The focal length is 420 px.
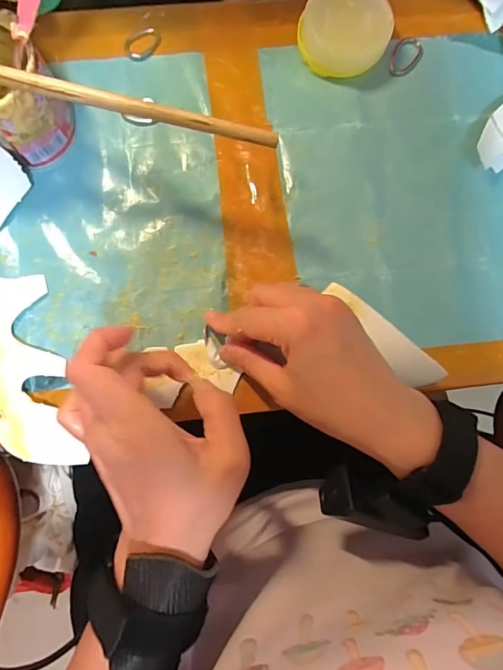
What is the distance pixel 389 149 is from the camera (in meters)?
0.32

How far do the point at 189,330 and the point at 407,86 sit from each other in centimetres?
25.4

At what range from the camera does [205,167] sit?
0.31m

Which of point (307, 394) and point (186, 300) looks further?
point (186, 300)

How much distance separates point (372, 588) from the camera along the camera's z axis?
0.25 meters

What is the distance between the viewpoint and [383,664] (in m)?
0.18

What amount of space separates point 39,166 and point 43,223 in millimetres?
42

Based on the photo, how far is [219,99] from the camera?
31.6cm

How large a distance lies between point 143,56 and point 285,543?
38.2 cm

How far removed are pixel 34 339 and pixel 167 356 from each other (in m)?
0.11

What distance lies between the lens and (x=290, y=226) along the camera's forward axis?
313mm

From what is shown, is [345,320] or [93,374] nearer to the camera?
[93,374]

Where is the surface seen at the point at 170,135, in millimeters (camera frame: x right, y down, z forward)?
(-60, -149, 312)

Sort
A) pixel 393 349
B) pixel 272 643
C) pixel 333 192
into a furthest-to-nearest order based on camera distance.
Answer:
1. pixel 333 192
2. pixel 393 349
3. pixel 272 643

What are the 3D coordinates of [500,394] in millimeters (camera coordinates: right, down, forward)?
(258, 62, 433)

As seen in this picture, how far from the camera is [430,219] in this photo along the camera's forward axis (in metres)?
0.32

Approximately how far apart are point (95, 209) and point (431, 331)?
0.860 feet

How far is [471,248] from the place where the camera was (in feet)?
1.05

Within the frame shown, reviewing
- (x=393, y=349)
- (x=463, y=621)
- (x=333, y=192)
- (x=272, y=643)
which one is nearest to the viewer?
(x=463, y=621)

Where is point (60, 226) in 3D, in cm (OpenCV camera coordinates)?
(-13.7, -7.8, 30.0)

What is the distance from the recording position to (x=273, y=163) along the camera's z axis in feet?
1.03

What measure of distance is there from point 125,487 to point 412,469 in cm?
15.6

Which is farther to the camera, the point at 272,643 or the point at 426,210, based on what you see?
the point at 426,210
